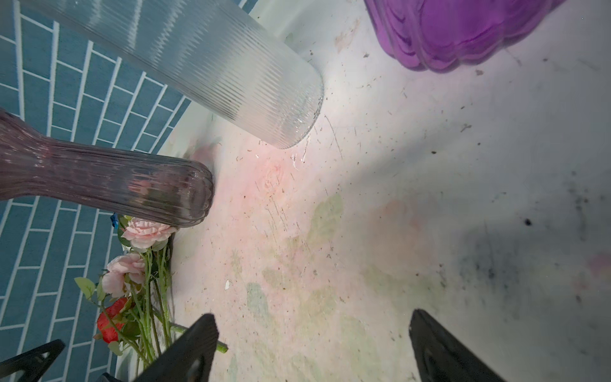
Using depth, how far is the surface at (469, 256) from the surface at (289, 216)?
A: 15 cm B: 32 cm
A
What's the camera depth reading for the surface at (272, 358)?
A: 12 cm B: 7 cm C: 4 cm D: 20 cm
D
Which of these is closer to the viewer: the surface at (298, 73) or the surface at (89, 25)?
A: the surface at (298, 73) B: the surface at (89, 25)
B
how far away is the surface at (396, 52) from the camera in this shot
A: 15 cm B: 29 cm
A
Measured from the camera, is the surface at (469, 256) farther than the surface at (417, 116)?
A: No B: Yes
A
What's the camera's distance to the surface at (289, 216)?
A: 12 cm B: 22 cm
B
